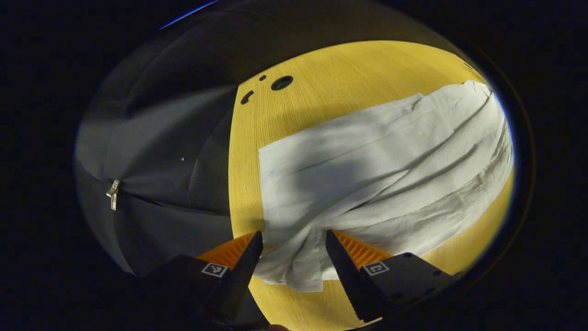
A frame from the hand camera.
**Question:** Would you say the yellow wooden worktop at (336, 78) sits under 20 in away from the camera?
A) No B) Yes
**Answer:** B

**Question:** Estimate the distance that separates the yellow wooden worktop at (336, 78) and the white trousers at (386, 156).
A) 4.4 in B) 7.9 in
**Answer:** B

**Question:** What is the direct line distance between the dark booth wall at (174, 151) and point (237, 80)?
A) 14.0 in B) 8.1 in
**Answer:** A

